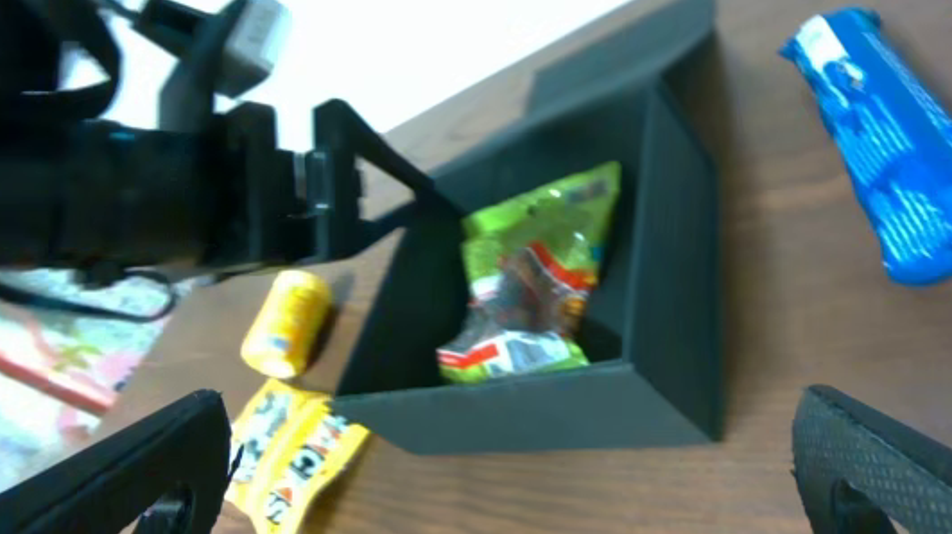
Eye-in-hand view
### Drawing a vertical divider line midway between the green packet at pixel [536, 235] and the yellow packet at pixel [302, 443], which side of it is the green packet at pixel [536, 235] on, right or left?
right

### Which way would you flick the green packet at pixel [536, 235], right or left from the camera's view, to widen its gap to the yellow packet at pixel [302, 443]?
right

